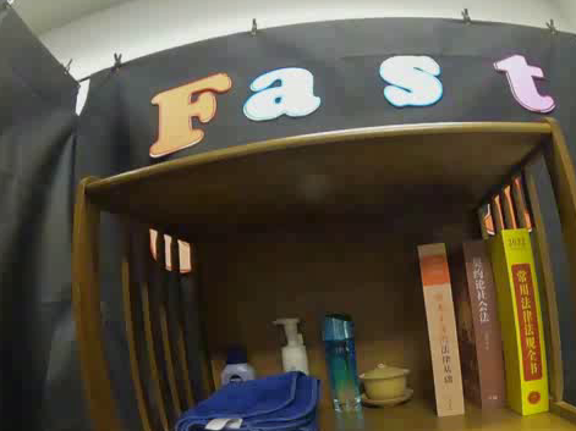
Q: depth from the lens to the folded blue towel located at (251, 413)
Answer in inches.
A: approximately 18.3 inches
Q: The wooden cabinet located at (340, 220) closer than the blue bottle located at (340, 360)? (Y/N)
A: N
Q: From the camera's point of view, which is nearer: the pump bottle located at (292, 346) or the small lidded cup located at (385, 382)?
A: the small lidded cup
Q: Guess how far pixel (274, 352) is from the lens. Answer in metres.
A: approximately 0.715 metres
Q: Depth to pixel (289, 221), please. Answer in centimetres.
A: approximately 73.2 centimetres
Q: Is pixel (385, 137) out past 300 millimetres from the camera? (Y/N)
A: Y
